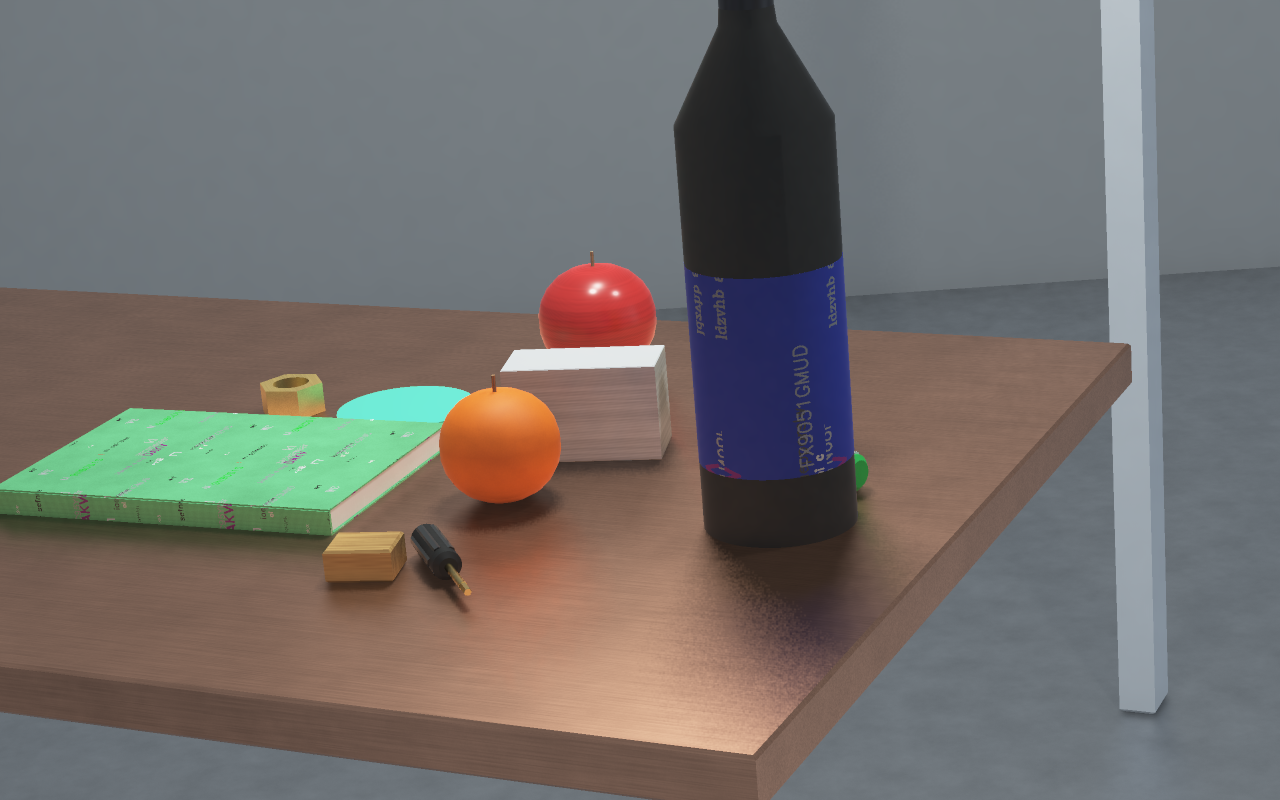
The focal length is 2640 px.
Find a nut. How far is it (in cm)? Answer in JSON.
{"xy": [293, 395], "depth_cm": 175.8}
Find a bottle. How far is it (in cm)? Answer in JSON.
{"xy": [765, 289], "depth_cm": 142.1}
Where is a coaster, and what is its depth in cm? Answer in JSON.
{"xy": [404, 404], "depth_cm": 176.5}
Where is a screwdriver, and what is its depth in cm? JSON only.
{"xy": [438, 554], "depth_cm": 145.1}
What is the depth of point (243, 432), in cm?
169.4
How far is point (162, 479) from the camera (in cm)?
161.6
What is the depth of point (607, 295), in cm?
176.9
